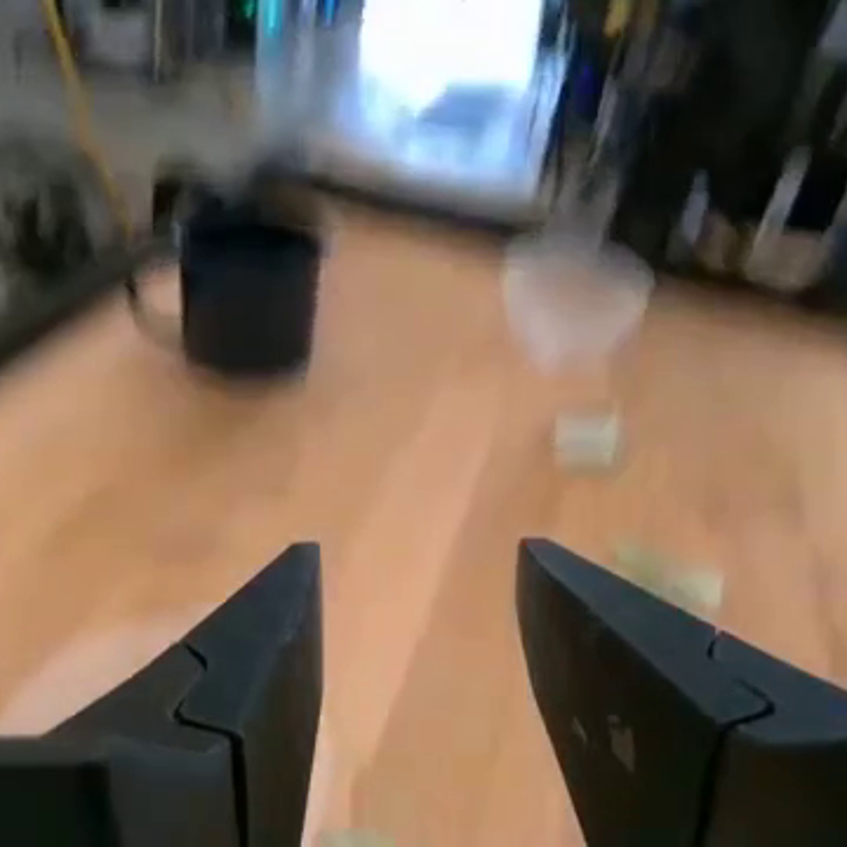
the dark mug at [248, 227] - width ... 3.2 in.
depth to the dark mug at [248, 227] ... 20.1 in.
